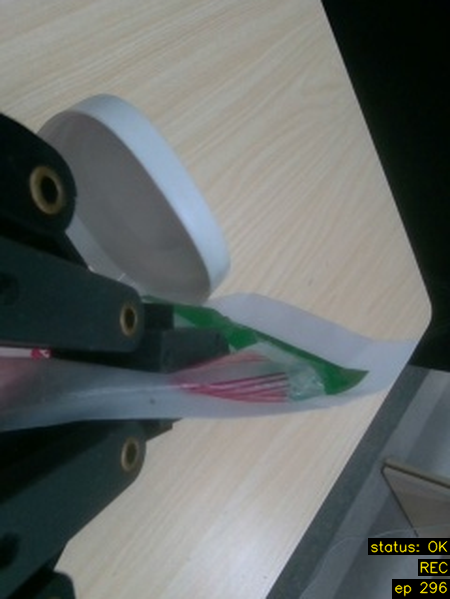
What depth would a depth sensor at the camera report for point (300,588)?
139.9 cm
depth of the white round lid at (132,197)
13.2 cm
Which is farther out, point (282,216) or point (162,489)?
point (282,216)
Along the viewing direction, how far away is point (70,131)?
12.4 cm
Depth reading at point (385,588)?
173.7 cm
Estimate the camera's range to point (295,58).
40.2 cm
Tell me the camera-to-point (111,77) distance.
29.2 cm
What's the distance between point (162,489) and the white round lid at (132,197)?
26.3 cm
